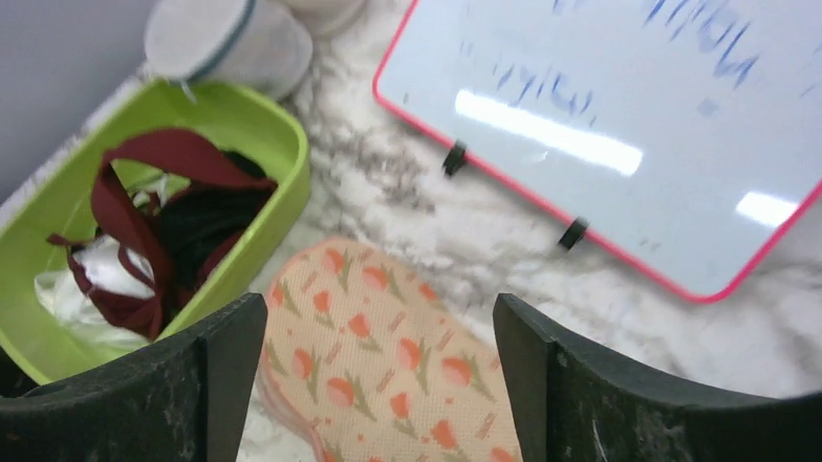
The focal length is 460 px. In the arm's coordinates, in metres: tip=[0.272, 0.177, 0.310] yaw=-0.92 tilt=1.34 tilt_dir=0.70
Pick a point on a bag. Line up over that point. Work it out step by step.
Bag: at (170, 149)
Spot straight below the gripper: (450, 401)
Offset right in the image ≈ -0.240 m
Offset up in the image ≈ 0.223 m
Image right, in the arm's axes = (cos(yaw), sin(yaw)) = (cos(-0.92), sin(-0.92)) = (0.606, -0.796)
Image up, in the arm's axes = (-sin(yaw), cos(yaw)) = (0.796, 0.606)
Move = offset right * image right + offset up * image up = -0.240 * (0.606, -0.796) + 0.223 * (0.796, 0.606) = (0.032, 0.326) m
Target = tip + move = (0.272, 0.177) + (0.032, 0.326) = (0.304, 0.503) m
Distance to move = sqrt(0.032^2 + 0.326^2) = 0.328 m
Lined up before the move (within 0.02 m)? 0.328 >= 0.02, so no
